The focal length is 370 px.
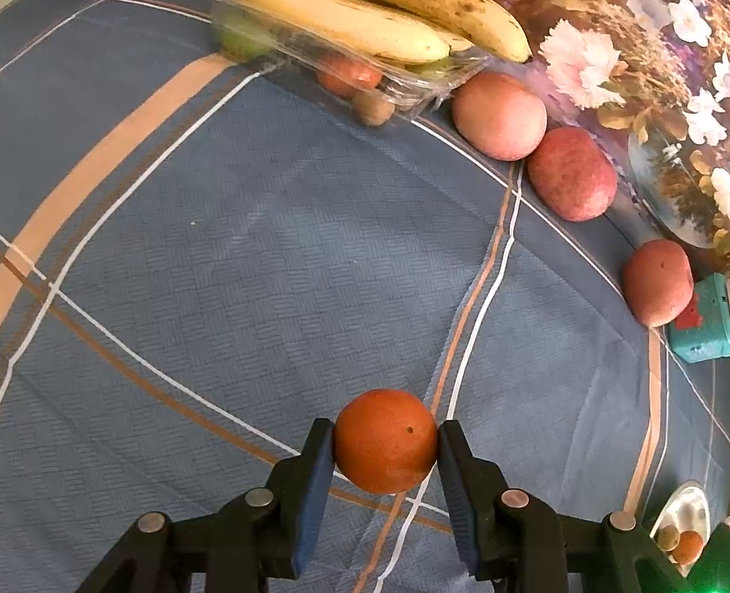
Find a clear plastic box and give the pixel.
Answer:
(325, 52)

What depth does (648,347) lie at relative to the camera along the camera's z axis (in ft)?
0.842

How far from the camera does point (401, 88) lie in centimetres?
17.7

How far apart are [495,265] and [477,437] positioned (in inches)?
4.01

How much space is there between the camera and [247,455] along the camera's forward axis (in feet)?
0.435

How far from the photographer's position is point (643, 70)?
0.188 m

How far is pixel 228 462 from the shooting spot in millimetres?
129

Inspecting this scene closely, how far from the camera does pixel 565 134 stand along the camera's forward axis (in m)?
0.227

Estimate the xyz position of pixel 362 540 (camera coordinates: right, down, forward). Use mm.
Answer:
(-2, 107, 135)

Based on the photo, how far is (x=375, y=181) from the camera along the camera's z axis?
201mm

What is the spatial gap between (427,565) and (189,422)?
0.129 meters

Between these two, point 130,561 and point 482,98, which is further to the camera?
point 482,98

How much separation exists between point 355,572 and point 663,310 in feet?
0.992

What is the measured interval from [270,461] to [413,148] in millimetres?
197

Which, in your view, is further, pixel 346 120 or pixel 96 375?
pixel 346 120

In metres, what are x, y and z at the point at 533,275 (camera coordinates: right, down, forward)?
(0.110, -0.016, 0.222)

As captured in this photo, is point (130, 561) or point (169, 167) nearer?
point (130, 561)

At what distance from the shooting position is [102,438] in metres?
0.112
